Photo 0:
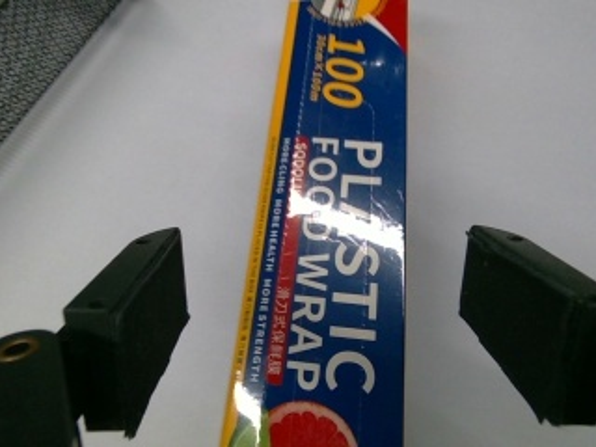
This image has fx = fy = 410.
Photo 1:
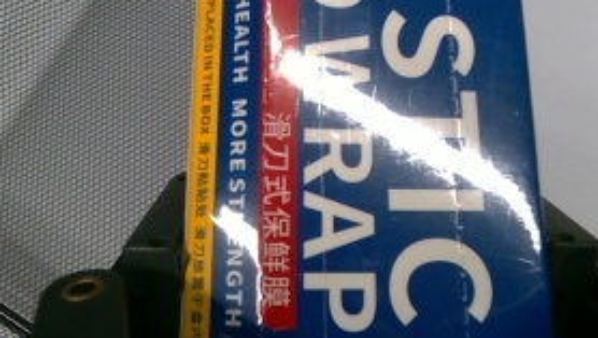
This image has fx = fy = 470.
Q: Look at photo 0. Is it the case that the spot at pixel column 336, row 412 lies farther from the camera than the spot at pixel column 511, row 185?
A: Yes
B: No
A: B: No
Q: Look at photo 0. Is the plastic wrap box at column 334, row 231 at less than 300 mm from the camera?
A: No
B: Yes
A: B: Yes
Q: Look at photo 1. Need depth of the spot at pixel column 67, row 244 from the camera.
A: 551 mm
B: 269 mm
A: B: 269 mm
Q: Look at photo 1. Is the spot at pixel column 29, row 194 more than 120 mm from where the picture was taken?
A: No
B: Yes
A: B: Yes
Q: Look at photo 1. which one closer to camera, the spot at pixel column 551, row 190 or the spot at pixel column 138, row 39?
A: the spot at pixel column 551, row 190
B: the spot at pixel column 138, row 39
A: A: the spot at pixel column 551, row 190
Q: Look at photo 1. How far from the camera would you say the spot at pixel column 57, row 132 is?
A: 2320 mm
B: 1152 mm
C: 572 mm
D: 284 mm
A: D: 284 mm
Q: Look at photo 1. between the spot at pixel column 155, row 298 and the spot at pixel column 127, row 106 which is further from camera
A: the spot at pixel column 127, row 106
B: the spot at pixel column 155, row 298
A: A: the spot at pixel column 127, row 106
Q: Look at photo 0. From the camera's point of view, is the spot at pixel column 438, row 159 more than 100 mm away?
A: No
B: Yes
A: B: Yes
